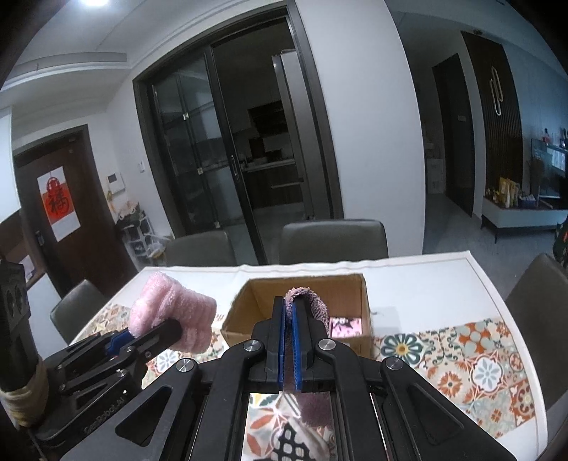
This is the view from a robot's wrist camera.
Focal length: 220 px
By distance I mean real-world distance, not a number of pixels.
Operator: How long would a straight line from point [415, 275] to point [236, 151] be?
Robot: 5 feet
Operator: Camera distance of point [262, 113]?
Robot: 10 feet
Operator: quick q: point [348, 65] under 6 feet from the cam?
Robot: yep
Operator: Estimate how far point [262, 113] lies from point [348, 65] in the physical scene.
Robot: 8 feet
